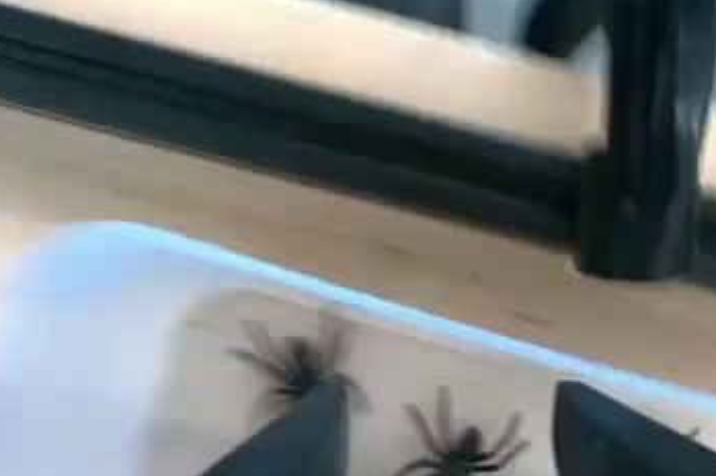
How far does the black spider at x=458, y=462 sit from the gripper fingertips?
The gap is 60 millimeters.
